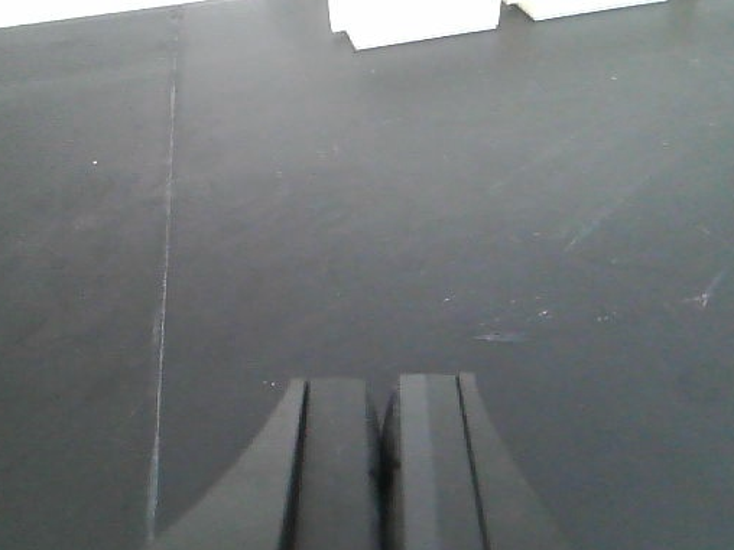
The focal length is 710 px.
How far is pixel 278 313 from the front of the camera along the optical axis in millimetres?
348

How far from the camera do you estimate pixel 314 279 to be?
36.7 cm

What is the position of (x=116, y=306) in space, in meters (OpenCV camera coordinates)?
(-0.125, 0.016, 0.363)

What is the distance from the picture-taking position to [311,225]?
40.4 cm

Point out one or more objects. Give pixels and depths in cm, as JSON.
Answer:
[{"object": "open desk", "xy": [513, 262], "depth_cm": 36.4}]

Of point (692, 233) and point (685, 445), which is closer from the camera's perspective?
point (685, 445)

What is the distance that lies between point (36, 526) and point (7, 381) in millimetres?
83

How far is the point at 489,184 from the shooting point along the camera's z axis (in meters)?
0.422

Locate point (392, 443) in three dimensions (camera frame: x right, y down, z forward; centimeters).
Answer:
(0.3, 2.3, 9.9)

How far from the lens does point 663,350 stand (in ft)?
1.013

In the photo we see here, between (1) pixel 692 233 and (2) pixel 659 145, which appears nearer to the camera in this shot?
(1) pixel 692 233

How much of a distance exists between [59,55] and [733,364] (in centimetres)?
59.8

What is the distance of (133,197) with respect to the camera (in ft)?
1.459

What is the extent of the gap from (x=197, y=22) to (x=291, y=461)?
0.674m

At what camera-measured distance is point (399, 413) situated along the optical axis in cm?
10.2

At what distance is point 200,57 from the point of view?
617mm

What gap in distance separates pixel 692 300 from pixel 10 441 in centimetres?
30.2

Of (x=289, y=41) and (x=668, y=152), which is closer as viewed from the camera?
(x=668, y=152)
